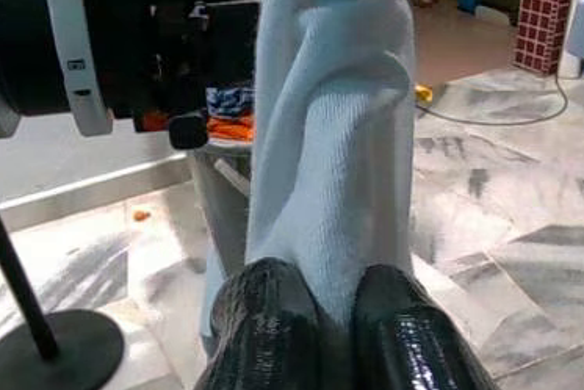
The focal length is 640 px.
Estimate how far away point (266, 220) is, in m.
0.107
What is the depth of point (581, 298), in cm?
133.1
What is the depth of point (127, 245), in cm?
167.7
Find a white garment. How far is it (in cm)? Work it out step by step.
Location: (335, 35)
Edge pixels: (256, 113), (412, 117)
Span in the image = sqrt((412 - 256)^2 + (117 - 113)^2) = 156 px
Actual span ≈ 2.7 cm
Distance = focal length * actual span / span in the image = 640 * 2.7 / 156 = 11.1 cm
